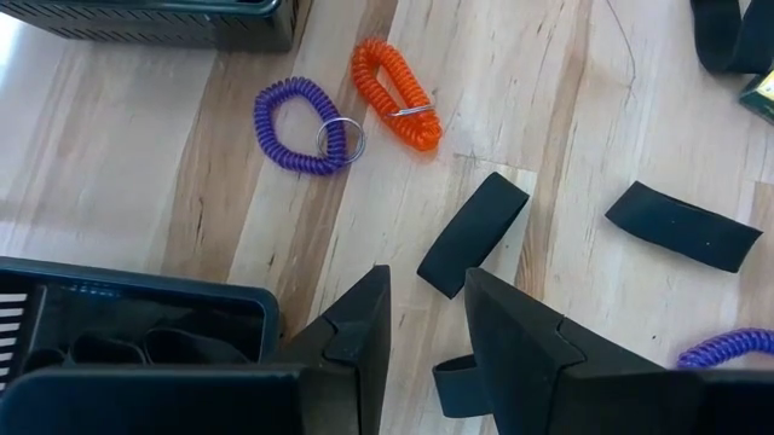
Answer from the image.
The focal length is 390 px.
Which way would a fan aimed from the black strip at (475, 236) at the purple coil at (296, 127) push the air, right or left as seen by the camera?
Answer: left
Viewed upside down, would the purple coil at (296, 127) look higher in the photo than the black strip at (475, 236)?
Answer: no
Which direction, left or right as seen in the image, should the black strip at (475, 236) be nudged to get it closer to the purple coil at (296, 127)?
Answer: left
